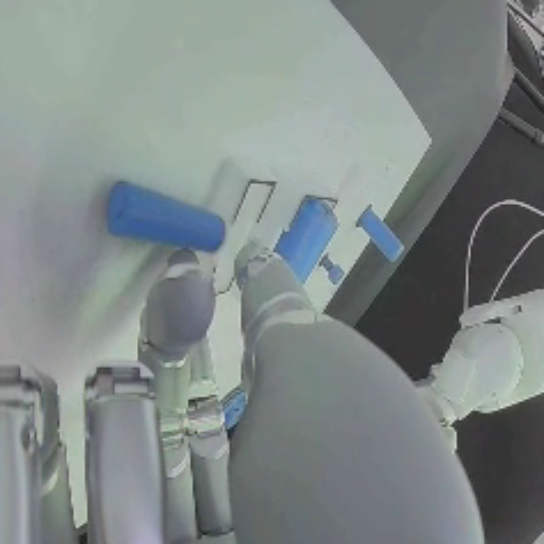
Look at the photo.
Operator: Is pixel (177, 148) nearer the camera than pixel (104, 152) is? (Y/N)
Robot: N
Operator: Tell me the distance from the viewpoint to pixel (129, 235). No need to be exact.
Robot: Approximately 10 cm
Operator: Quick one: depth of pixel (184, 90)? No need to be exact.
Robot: Approximately 10 cm
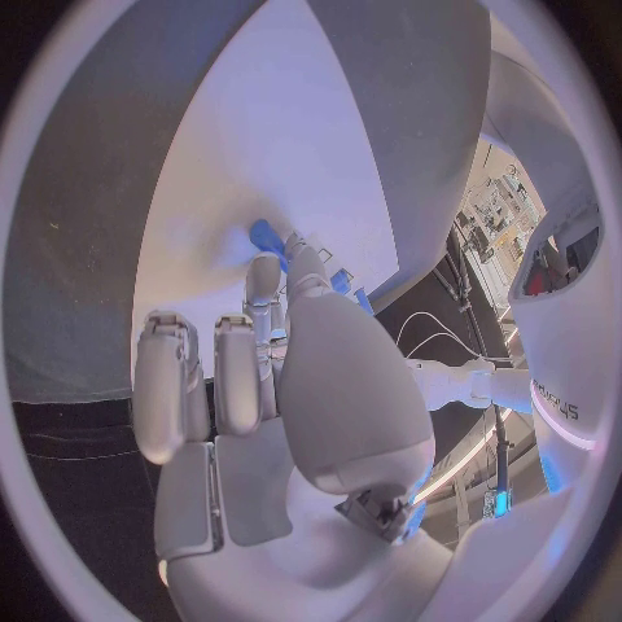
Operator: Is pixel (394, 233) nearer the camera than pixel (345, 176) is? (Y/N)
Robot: N
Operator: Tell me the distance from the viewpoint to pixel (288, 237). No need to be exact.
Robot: Approximately 13 cm
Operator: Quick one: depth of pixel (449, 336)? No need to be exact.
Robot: Approximately 59 cm
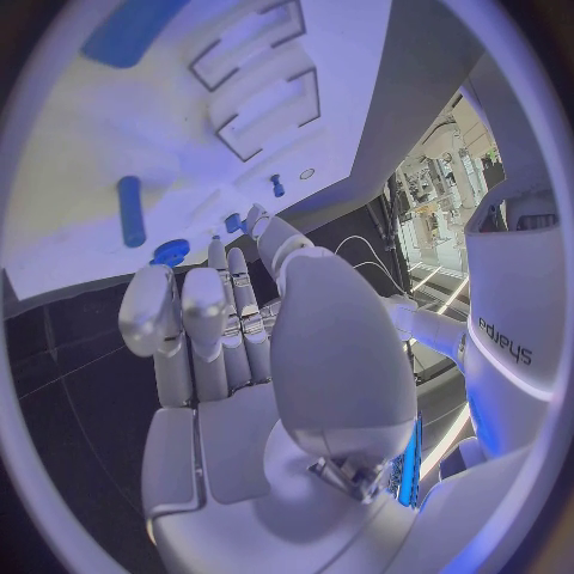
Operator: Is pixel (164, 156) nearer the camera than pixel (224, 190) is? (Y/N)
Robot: Y
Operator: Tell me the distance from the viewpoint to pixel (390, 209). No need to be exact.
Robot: Approximately 64 cm
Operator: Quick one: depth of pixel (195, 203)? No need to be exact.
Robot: Approximately 16 cm
